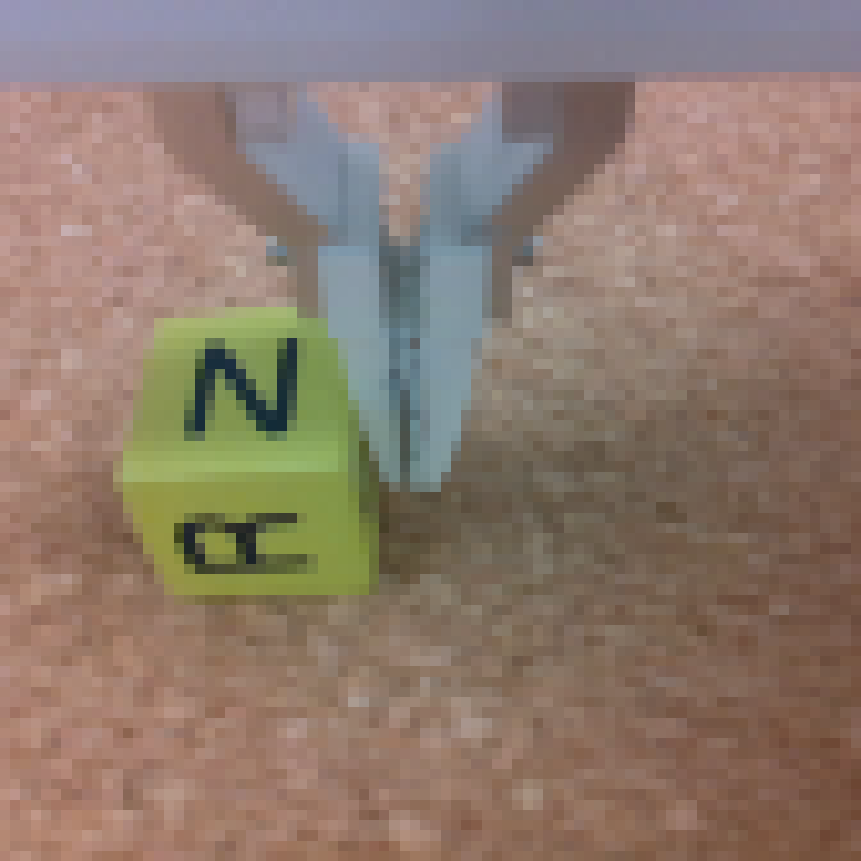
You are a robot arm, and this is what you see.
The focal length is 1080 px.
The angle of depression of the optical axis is 49°.
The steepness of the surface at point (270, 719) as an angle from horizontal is 0°.
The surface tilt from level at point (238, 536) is 89°.
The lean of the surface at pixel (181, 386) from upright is 81°.
